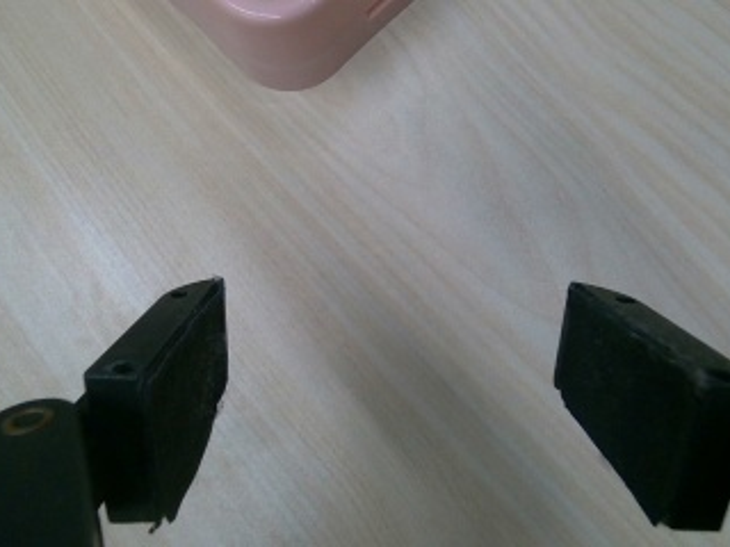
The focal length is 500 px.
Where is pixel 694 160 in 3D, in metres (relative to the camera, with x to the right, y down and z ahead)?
(0.100, -0.035, 0.155)

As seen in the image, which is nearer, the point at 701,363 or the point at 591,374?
the point at 701,363

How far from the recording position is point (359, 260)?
153 millimetres

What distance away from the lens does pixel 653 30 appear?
0.161 metres

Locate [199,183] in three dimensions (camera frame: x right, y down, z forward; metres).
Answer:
(-0.054, -0.029, 0.158)

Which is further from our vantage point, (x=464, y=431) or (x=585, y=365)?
(x=464, y=431)

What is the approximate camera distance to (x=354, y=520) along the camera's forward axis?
0.143m

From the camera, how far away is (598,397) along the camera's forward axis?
0.282 ft

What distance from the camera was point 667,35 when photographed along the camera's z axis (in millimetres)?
161

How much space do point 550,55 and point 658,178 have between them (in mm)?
51

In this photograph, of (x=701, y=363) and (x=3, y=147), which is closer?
(x=701, y=363)

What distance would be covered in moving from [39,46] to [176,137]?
0.063 metres

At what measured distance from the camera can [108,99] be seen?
0.537 ft

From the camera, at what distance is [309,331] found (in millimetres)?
151

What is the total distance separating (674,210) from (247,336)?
0.135m

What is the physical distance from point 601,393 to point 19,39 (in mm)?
209

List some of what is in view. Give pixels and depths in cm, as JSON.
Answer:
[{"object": "dish", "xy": [288, 39], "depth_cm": 13.8}]

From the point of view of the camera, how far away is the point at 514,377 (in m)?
0.147
